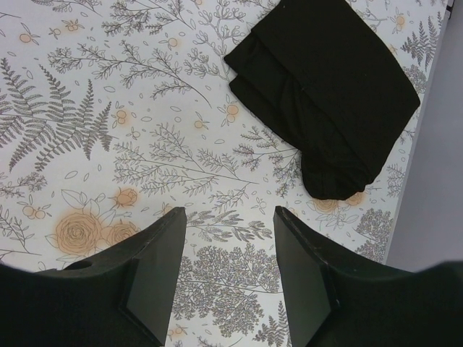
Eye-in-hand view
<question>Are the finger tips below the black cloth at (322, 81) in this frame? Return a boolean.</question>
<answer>True.</answer>
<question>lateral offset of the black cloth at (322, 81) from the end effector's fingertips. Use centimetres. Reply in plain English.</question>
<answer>It comes to 10.4 centimeters to the right.</answer>
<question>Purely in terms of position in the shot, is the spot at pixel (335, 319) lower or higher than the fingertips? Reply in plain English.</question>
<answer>In the shot, the spot at pixel (335, 319) appears lower than the fingertips.</answer>
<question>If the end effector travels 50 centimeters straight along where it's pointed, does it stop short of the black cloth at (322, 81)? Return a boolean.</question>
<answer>False</answer>
